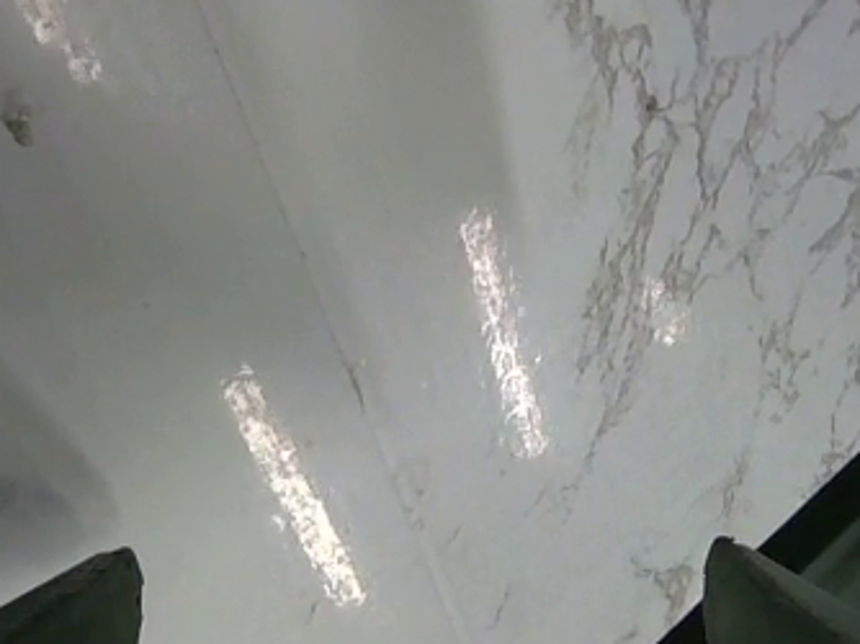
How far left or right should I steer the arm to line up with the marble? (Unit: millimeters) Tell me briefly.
About 4 mm left.
